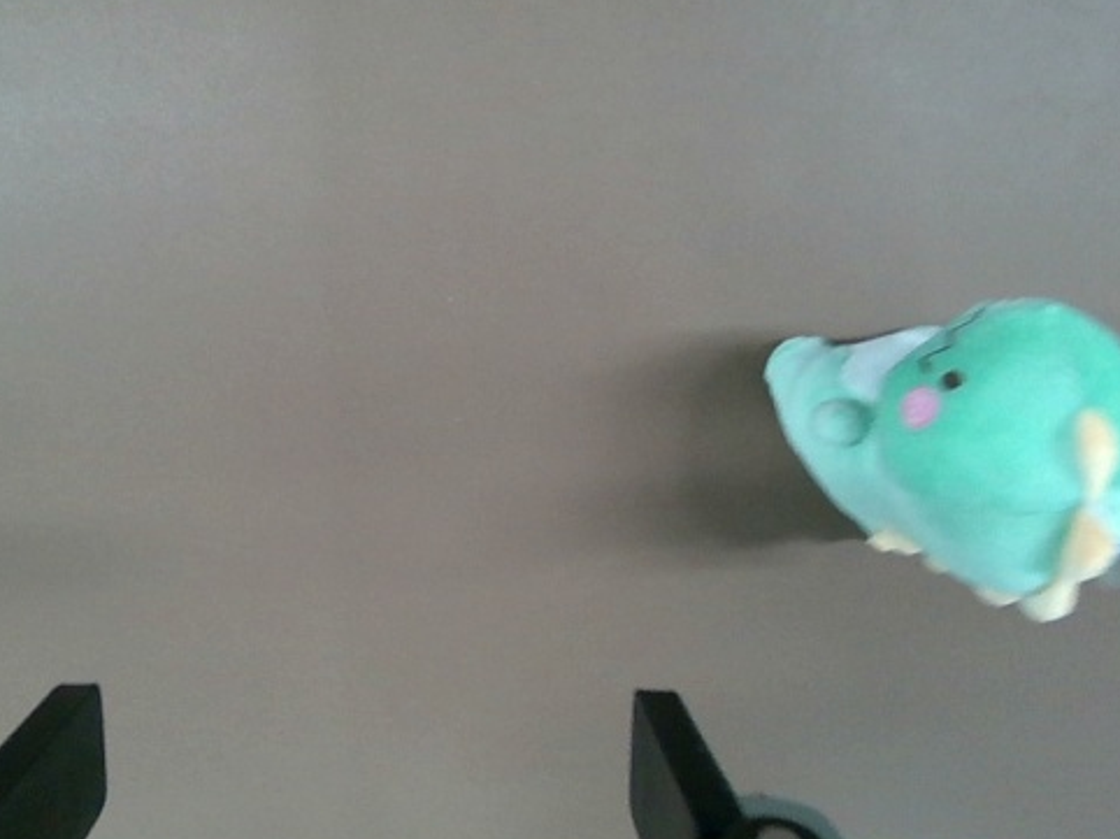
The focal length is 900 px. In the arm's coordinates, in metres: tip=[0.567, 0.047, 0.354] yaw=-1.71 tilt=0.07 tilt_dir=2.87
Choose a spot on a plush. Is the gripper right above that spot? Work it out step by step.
Plush: pixel (991, 445)
Going straight down, the gripper lands at: (416, 374)
Error right in the picture ≈ 0.230 m
Error up in the picture ≈ -0.001 m
Picture right, in the arm's axes = (cos(yaw), sin(yaw)) = (cos(-1.71), sin(-1.71)) = (-0.139, -0.990)
Picture up, in the arm's axes = (-sin(yaw), cos(yaw)) = (0.990, -0.139)
Move = error right × picture right + error up × picture up = 0.230 × (-0.139, -0.990) + (-0.001) × (0.990, -0.139) = (-0.033, -0.228) m
Goal = tip + move = (0.567, 0.047) + (-0.033, -0.228) = (0.534, -0.181) m
Length of the move = √((-0.033)² + (-0.228)²) = 0.230 m
Lined up (within 0.02 m)? 0.230 ≥ 0.02, so no
